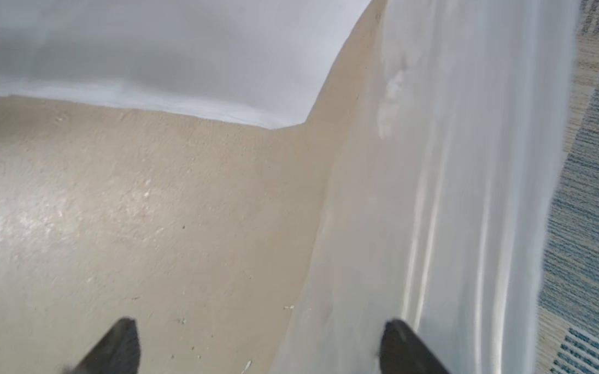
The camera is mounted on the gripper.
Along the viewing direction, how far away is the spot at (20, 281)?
about 131 millimeters
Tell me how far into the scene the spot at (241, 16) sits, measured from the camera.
about 155 millimeters
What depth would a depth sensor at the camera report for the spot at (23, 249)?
about 127 millimeters
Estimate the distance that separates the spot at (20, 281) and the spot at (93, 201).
about 35 millimeters
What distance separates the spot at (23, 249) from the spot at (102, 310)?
about 48 millimeters
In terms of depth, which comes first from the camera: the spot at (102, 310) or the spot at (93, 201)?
the spot at (93, 201)
